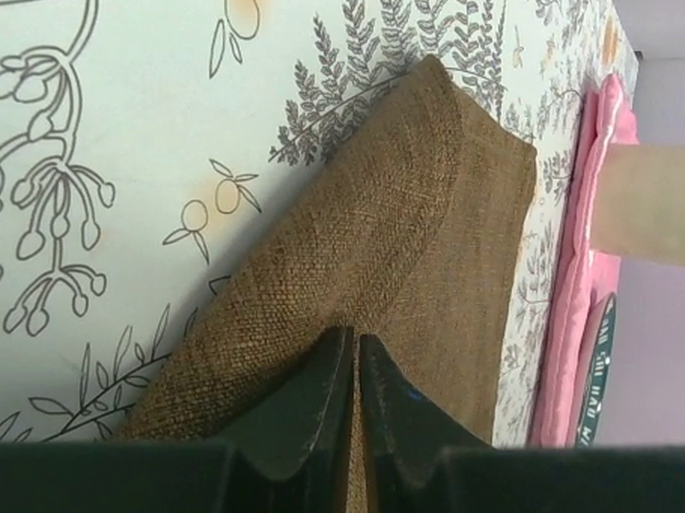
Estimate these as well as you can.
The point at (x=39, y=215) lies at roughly 0.080 metres from the camera.
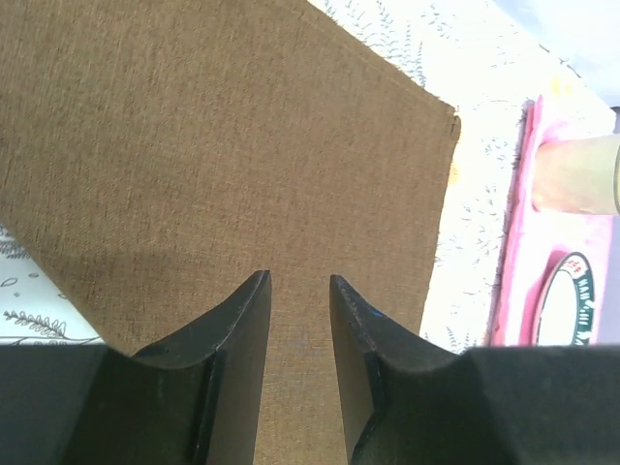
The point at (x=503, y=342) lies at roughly 0.414 metres from the camera.
